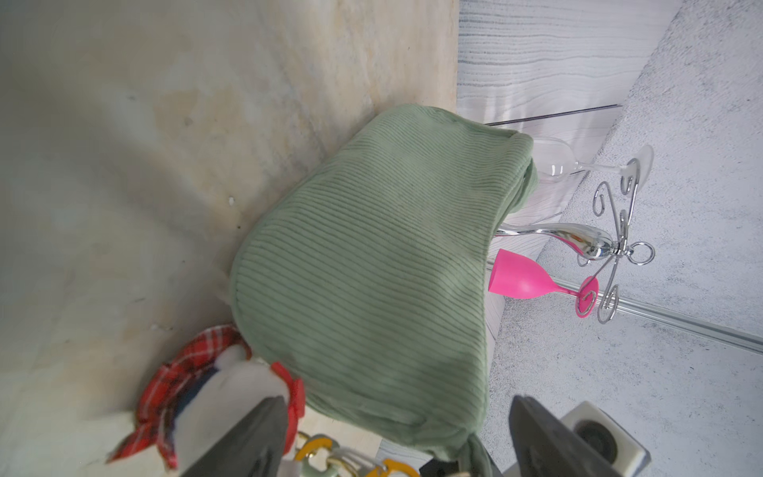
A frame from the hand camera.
Camera-to-ribbed fabric at <359, 274> range? Answer: Roughly 13.5 centimeters
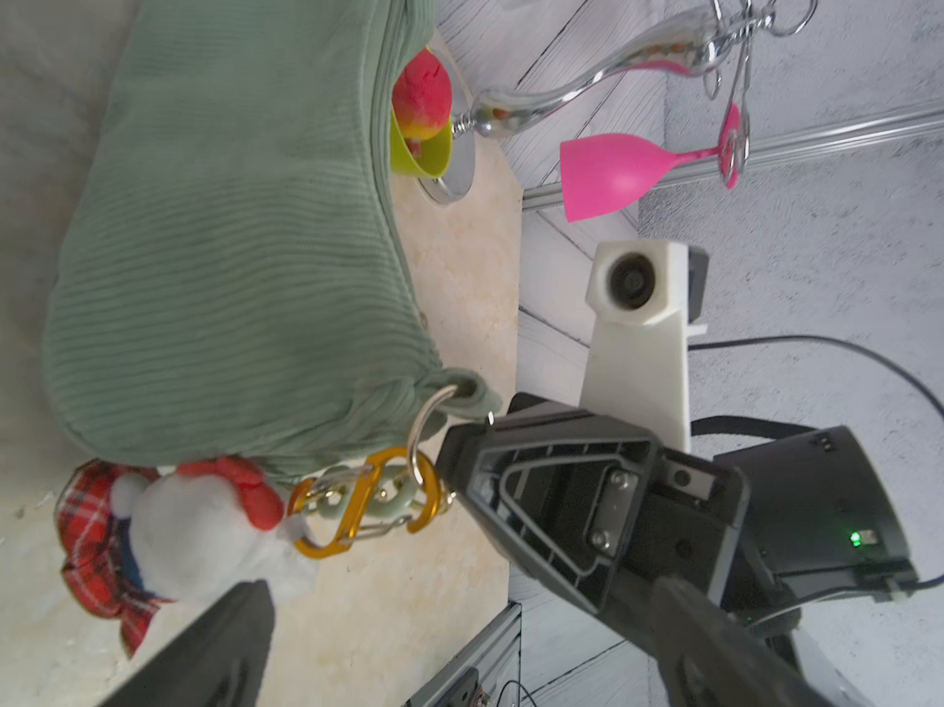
Camera-to-ribbed fabric at <237, 336> range? Answer: Roughly 13.4 centimeters
